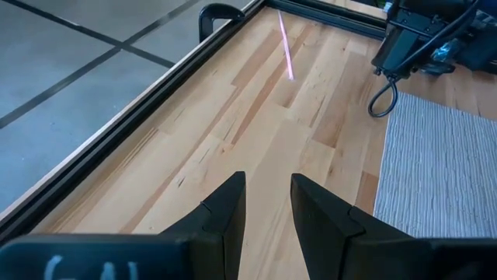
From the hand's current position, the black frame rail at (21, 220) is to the left.
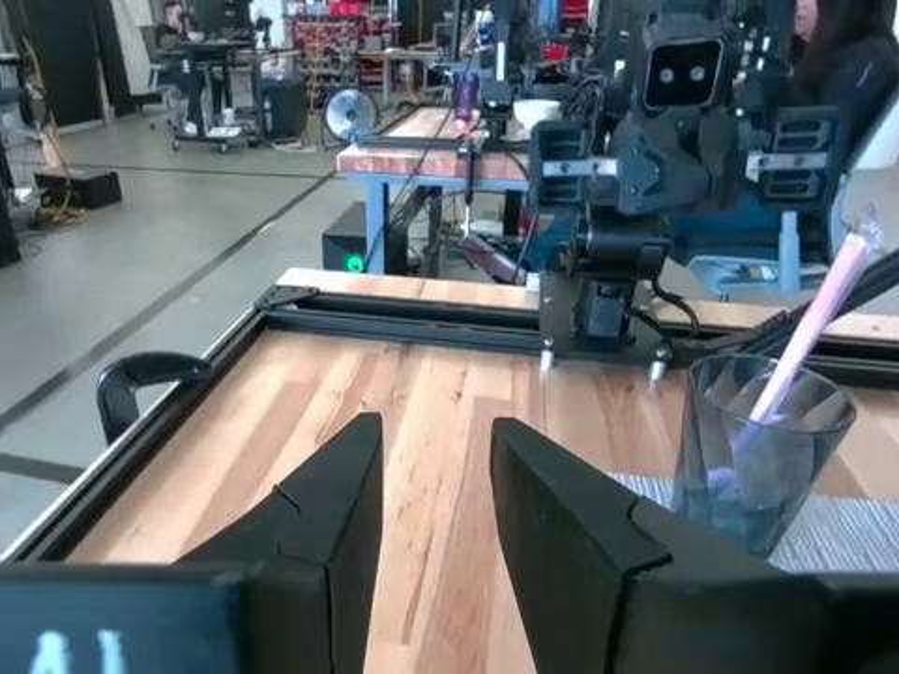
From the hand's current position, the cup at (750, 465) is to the right.
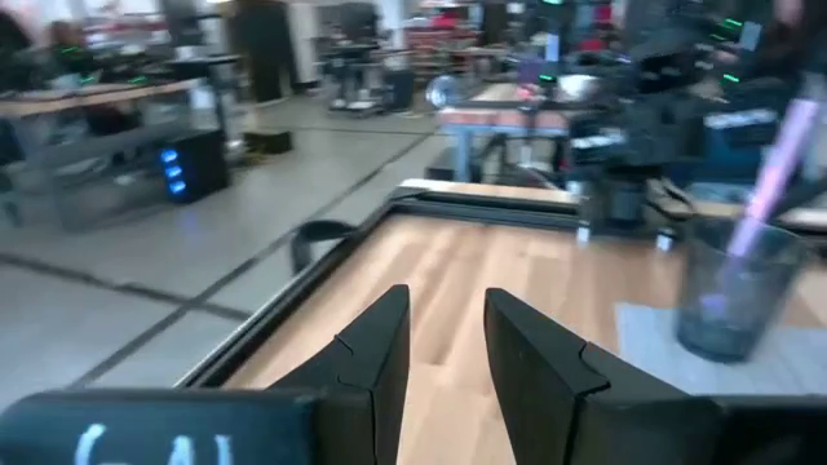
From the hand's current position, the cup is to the right.
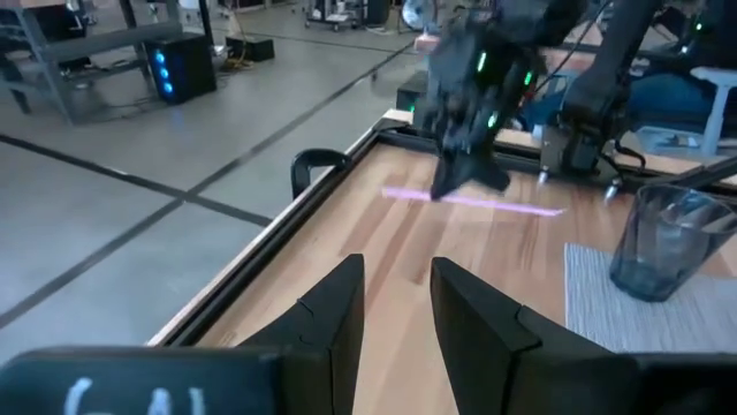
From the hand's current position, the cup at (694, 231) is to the right.
